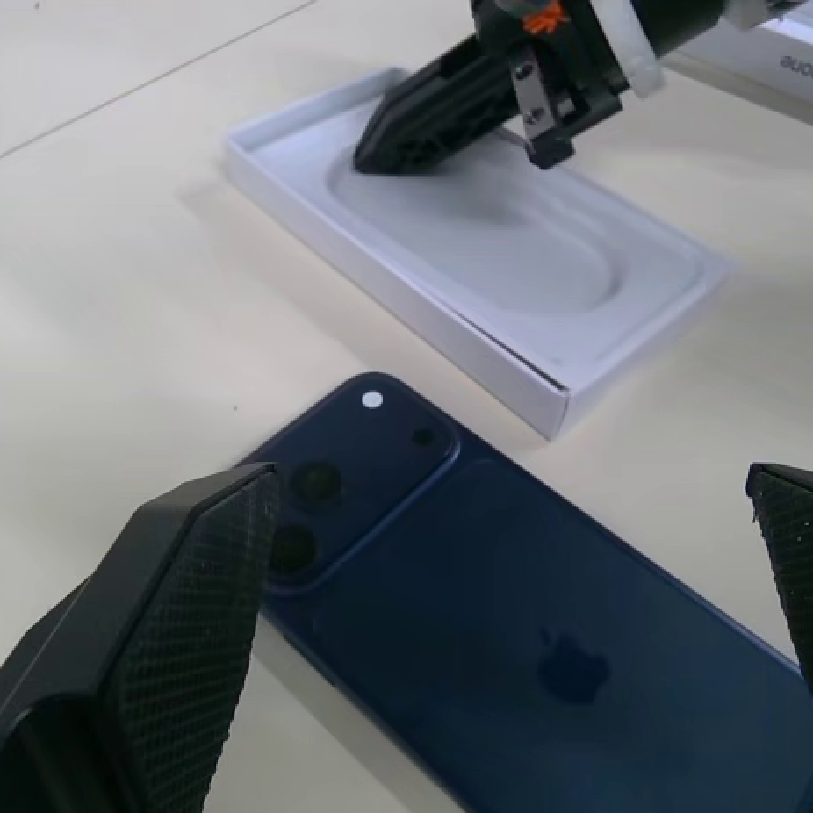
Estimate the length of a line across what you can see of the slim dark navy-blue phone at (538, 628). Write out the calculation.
Real size ≈ 7.5 cm
Endpoints: (432, 775), (608, 532)
Size in the image = √((608 - 432)² + (775 - 532)²) = 300 px
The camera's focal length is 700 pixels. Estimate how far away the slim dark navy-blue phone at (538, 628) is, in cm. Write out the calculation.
Depth = focal length · real size / size in the image = 700 · 7.5 / 300 = 17.5 cm
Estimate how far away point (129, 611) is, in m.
0.063
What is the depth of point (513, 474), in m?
0.194
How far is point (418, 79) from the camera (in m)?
0.256
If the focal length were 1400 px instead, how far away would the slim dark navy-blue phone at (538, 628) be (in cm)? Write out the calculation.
Depth = focal length · real size / size in the image = 1400 · 7.5 / 300 = 35.0 cm
